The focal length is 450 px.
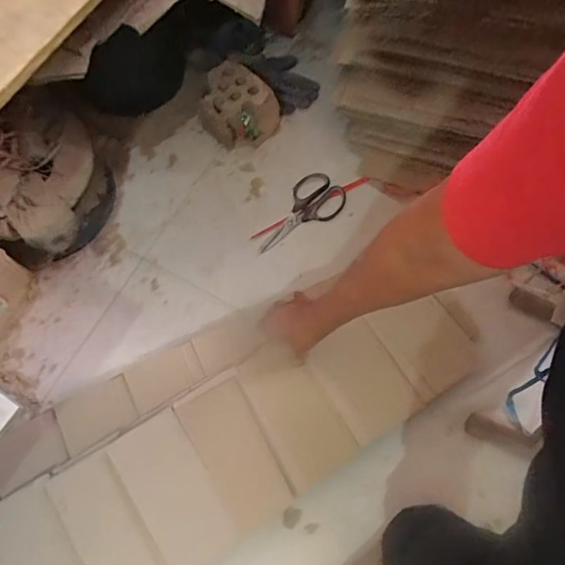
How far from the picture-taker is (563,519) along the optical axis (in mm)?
303

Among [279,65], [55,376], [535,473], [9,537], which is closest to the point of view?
[535,473]

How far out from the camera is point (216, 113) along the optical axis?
0.781m

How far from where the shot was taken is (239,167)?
0.838 metres

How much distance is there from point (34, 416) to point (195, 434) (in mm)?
262

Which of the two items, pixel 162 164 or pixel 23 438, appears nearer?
pixel 23 438

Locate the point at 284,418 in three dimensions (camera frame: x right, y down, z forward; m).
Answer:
(0.002, 0.197, 0.627)

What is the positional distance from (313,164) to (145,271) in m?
0.360

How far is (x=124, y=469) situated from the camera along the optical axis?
574mm

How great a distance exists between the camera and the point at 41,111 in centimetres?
68.8

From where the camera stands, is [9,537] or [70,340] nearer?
[9,537]

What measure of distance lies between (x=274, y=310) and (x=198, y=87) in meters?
0.505

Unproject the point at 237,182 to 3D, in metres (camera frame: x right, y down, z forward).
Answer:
(-0.082, -0.179, 0.824)

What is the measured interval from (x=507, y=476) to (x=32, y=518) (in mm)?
664

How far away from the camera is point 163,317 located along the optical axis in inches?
28.54

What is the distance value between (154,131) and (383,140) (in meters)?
0.423

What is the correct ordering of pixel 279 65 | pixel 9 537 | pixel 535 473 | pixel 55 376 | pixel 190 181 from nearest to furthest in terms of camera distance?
pixel 535 473
pixel 9 537
pixel 55 376
pixel 190 181
pixel 279 65

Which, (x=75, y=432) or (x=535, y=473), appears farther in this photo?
(x=75, y=432)

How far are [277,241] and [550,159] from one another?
56.1cm

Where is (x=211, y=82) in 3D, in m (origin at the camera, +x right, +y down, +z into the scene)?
(-0.123, -0.342, 0.791)

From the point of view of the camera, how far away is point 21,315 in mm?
714

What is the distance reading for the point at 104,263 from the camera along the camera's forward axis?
0.758m

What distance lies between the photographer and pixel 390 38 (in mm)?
686
